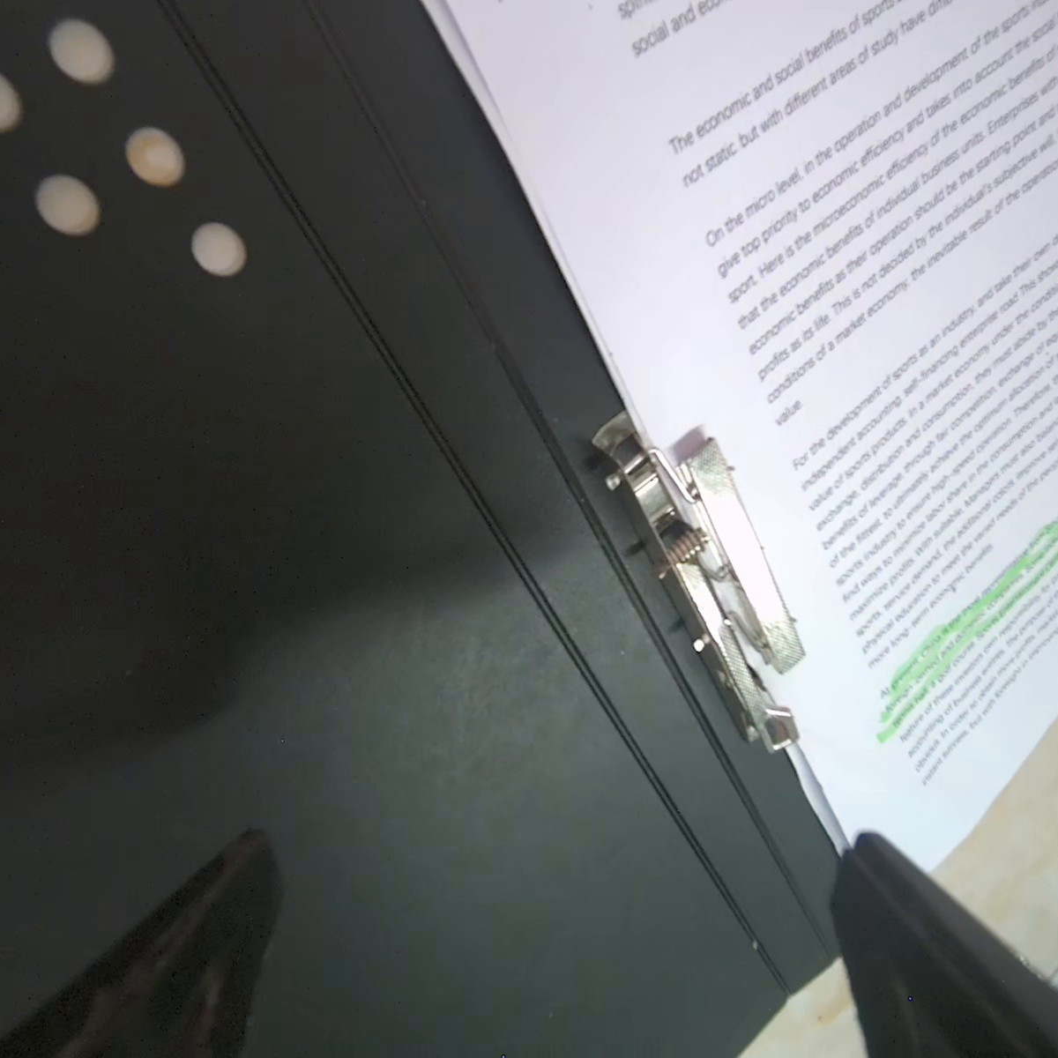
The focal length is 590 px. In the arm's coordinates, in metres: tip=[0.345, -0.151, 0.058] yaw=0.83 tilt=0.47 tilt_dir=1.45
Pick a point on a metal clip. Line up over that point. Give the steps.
Metal clip: at (702, 578)
Spot straight below the gripper: (470, 719)
Offset right in the image ≈ 0.059 m
Offset up in the image ≈ 0.028 m
Image right, in the arm's axes = (cos(yaw), sin(yaw)) = (cos(0.83), sin(0.83)) = (0.675, 0.738)
Image up, in the arm's axes = (-sin(yaw), cos(yaw)) = (-0.738, 0.675)
Move = offset right × image right + offset up × image up = 0.059 × (0.675, 0.738) + 0.028 × (-0.738, 0.675) = (0.019, 0.062) m
Target = tip + move = (0.345, -0.151) + (0.019, 0.062) = (0.364, -0.089) m
Length of the move = √(0.019² + 0.062²) = 0.065 m
Lined up before the move (within 0.02 m)? 0.065 ≥ 0.02, so no
